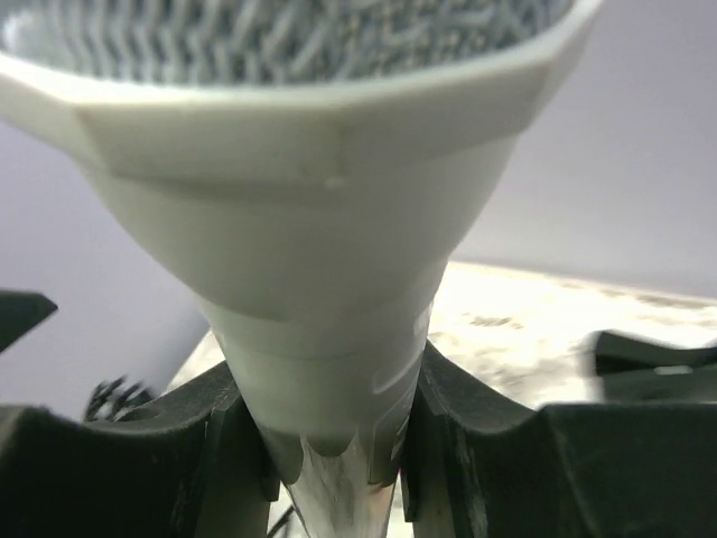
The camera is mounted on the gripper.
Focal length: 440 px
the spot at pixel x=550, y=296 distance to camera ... 22.5 in
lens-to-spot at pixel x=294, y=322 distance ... 2.6 in
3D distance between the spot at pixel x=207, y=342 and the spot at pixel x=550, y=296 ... 24.4 in
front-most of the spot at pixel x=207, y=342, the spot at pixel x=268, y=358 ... the spot at pixel x=268, y=358
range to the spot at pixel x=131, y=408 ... 20.2 in
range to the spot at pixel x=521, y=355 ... 21.2 in
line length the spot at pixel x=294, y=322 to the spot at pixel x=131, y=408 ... 21.3 in
